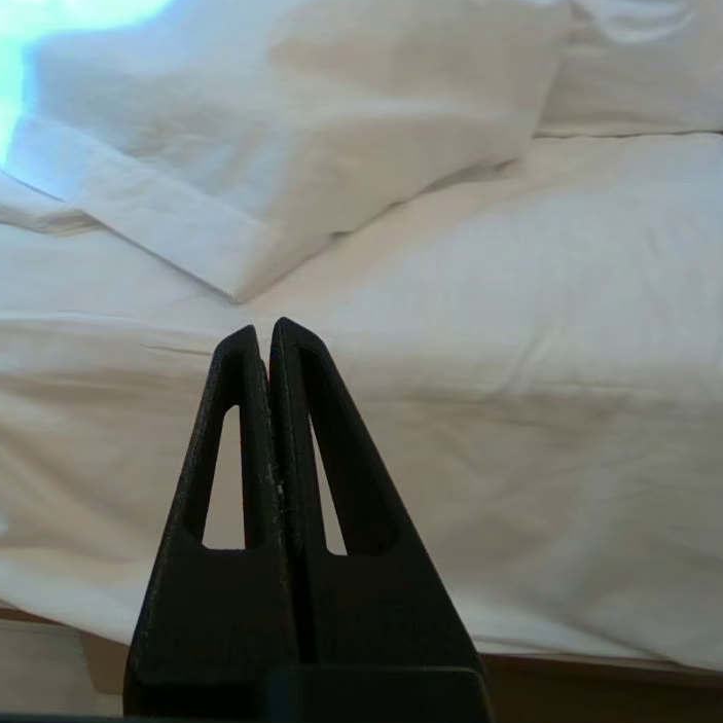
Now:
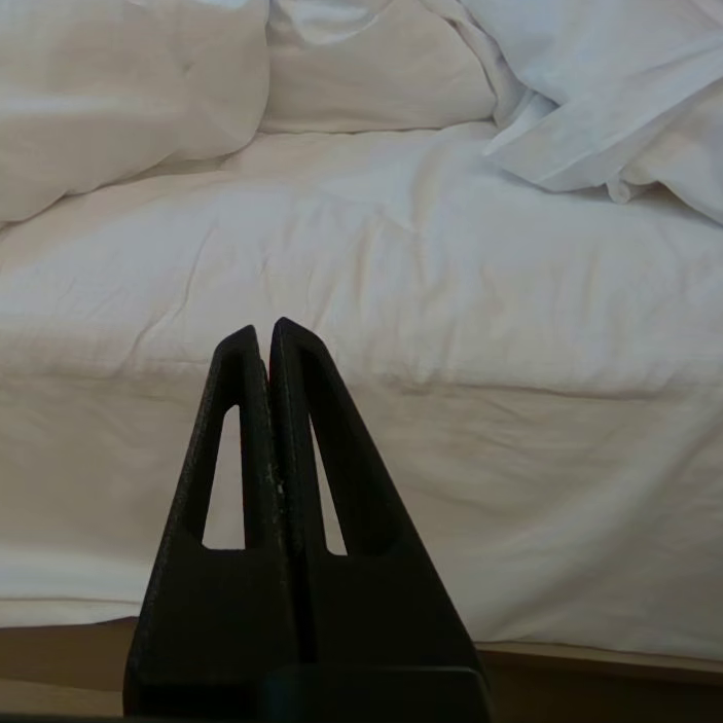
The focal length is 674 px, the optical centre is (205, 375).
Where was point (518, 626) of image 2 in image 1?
out of view
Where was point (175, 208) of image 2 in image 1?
[509, 217]
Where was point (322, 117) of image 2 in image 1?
[596, 120]
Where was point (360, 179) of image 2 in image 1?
[679, 186]
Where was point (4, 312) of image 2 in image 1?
[364, 330]
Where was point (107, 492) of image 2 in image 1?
[431, 521]
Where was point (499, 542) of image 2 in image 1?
out of view
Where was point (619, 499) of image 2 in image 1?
out of view
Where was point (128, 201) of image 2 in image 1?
[452, 209]
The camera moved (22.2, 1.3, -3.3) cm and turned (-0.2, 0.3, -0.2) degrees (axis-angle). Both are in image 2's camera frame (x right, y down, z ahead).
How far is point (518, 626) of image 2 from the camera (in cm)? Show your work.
In image 1: out of view, so can't triangulate
Estimated depth ≈ 47.2 cm
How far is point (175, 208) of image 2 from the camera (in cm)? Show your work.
In image 1: (509, 217)
Lens distortion: small
Corrected for the turn = (509, 217) rotated by (0.2, -0.3, 0.2) degrees = (506, 216)
Disparity in x = 506 - 175 = 331 px
Pixels from centre = 506 - 205 = 301 px
Depth = (focal length · move right - pixels from centre · move ahead) / disparity = (674 · 22.2 - 301 · (-3.3)) / 331 = (14962.8 - (-993.3)) / 331 = 15956.1 / 331 = 48.2 cm
